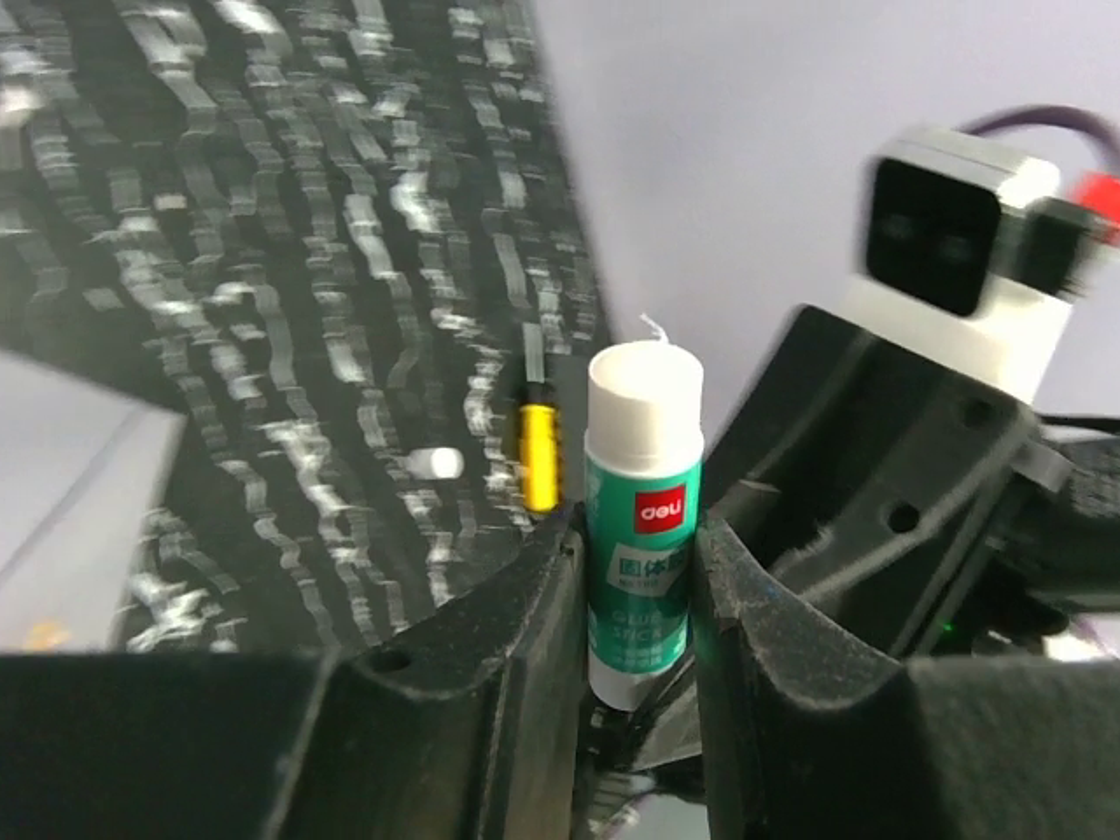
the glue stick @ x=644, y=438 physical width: 1.8 cm
